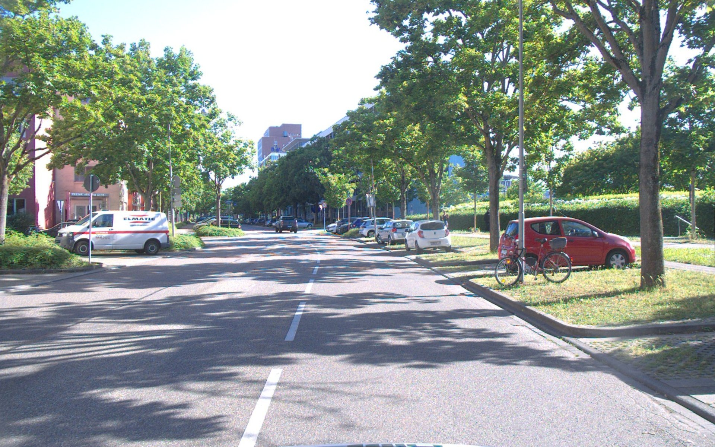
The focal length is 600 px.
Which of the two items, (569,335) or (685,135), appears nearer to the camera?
(569,335)

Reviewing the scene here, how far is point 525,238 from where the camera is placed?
1351 centimetres

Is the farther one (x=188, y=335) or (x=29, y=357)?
(x=188, y=335)

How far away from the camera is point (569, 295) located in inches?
441

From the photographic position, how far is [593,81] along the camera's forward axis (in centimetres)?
1547

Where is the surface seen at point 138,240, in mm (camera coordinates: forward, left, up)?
(27700, 10361, -925)

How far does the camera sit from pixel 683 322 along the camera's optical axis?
325 inches

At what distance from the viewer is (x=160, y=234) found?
28.4m

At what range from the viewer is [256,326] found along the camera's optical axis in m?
8.71

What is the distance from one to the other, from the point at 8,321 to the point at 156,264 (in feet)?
42.9

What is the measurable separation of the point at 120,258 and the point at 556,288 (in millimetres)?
19876

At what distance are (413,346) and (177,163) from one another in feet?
94.8

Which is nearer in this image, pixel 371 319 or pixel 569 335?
pixel 569 335

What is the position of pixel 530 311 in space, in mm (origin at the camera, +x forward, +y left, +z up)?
(10117, -2820, -1475)

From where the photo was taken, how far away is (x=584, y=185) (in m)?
56.6

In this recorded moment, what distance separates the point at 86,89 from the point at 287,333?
40.2 ft

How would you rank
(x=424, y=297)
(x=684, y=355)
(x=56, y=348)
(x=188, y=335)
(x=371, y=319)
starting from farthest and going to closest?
(x=424, y=297)
(x=371, y=319)
(x=188, y=335)
(x=56, y=348)
(x=684, y=355)

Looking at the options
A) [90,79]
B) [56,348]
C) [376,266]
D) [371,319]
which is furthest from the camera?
[376,266]

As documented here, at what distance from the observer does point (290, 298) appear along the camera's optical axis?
470 inches

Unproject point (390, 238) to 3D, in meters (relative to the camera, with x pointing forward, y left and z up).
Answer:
(35.99, -1.64, -1.07)

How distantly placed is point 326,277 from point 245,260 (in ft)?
29.3

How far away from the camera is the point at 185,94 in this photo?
33193 mm

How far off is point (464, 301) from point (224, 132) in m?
46.0
